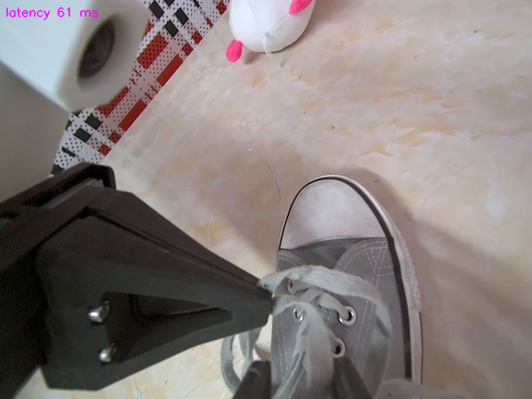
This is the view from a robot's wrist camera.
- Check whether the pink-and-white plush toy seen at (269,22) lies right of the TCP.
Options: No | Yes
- No
